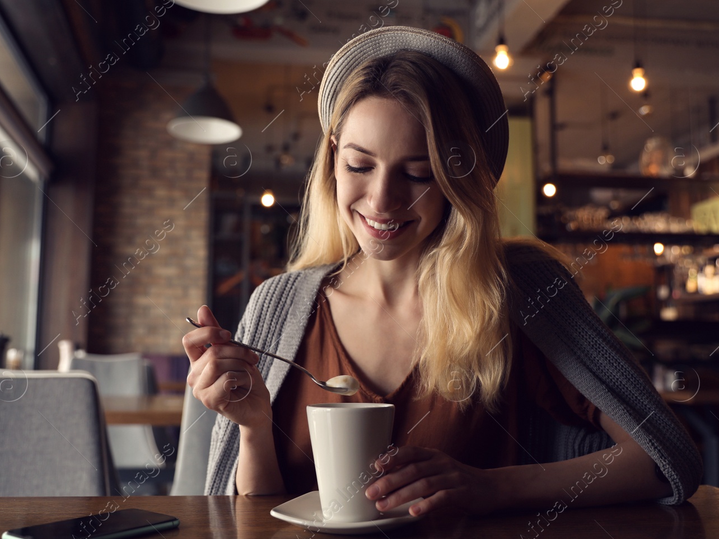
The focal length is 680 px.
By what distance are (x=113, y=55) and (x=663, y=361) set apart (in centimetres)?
508

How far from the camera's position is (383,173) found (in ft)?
3.25

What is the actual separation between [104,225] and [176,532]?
17.9 feet

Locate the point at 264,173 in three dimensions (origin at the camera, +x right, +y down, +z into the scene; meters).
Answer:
(-1.39, -1.40, 9.83)

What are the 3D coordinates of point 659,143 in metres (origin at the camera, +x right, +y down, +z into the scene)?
(2.51, -1.05, 5.71)

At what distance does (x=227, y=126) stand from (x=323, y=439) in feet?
12.8

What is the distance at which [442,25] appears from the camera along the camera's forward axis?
548 cm

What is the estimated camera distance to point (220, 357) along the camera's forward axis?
0.78 metres

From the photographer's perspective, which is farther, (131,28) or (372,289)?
(131,28)

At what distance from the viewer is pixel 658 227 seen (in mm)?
5717

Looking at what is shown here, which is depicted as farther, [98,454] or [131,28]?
[131,28]

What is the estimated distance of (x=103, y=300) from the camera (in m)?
5.63

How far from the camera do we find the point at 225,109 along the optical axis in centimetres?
417

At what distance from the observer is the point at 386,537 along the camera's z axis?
661mm

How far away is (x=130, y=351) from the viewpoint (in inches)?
222

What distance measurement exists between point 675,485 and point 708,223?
640cm

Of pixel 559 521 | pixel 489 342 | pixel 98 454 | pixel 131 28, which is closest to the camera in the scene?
pixel 559 521

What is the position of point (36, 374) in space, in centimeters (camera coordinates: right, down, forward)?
(-60, 19, 125)

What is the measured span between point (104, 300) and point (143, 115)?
1.63 metres

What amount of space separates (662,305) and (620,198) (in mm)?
1599

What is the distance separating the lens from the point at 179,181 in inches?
230

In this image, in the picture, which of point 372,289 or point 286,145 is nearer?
point 372,289

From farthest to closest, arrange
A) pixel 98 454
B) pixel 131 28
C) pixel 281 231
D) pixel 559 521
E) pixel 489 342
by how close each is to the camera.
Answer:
pixel 281 231 > pixel 131 28 > pixel 98 454 > pixel 489 342 > pixel 559 521
